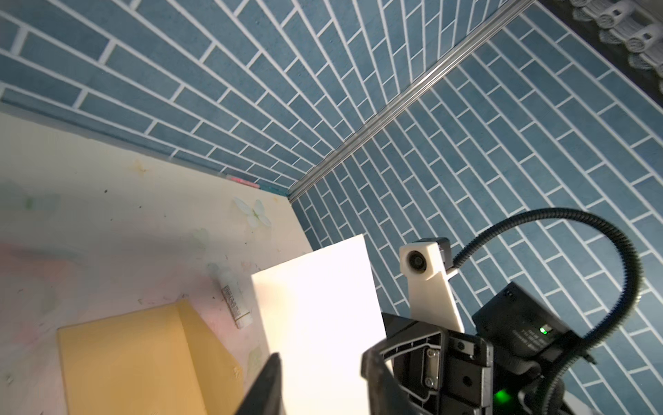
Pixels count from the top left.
1. How much further from the lens than point (364, 390) is point (331, 118)?
A: 18.3 inches
B: 6.1 inches
C: 10.6 inches
A
2. Is it point (311, 346) or point (550, 302) that's farther from the camera?
A: point (550, 302)
B: point (311, 346)
A
3. For this image, determine the depth of point (291, 136).
A: 23.9 inches
B: 14.2 inches
C: 40.4 inches
D: 8.4 inches
A
4. Report the depth value at point (360, 391).
A: 13.2 inches
B: 6.3 inches
C: 3.0 inches
B
5. From this vantage point, how far off is point (309, 350)?
A: 5.7 inches
B: 11.6 inches
A
